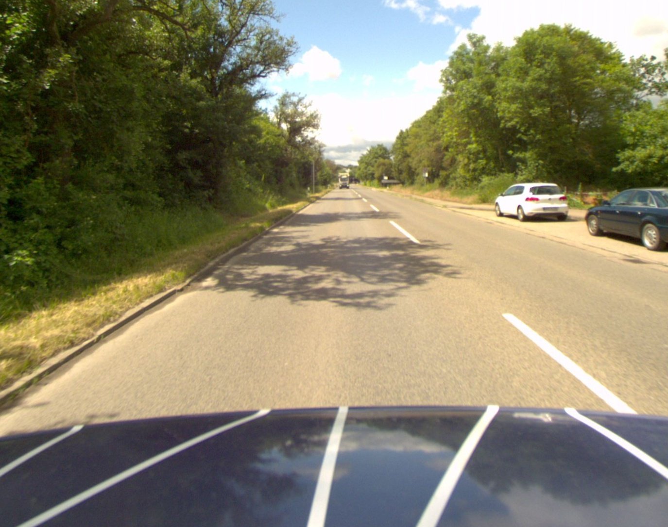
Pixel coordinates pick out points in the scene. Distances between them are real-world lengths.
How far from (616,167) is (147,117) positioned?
28.8m

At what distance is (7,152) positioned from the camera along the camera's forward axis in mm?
7169

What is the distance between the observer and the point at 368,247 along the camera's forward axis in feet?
35.9

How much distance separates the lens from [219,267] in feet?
29.3

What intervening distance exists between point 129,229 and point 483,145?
2539cm

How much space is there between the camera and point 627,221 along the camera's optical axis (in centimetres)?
1062

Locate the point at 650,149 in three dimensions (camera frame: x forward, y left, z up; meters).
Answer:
(21.77, -16.38, 5.90)

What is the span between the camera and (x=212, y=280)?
8112 millimetres

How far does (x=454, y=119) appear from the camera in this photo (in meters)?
34.6

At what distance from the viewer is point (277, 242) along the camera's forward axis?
496 inches

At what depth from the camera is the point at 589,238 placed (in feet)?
40.8

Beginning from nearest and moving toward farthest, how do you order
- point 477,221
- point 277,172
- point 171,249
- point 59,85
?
point 59,85
point 171,249
point 477,221
point 277,172

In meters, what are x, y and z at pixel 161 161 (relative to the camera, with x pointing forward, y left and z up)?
(15.43, 6.11, 3.64)

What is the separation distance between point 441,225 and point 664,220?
714cm

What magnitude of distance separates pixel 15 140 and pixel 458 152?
35766 millimetres

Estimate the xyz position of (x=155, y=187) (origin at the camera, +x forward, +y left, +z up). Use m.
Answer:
(15.62, 6.31, 2.75)

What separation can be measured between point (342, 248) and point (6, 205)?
22.4 ft

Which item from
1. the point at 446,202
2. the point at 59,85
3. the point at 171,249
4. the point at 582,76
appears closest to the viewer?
the point at 59,85

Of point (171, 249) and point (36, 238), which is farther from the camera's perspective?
point (171, 249)

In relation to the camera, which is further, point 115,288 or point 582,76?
point 582,76

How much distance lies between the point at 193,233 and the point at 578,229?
491 inches

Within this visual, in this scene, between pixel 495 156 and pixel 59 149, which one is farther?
pixel 495 156

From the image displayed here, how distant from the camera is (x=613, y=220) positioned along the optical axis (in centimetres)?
1119
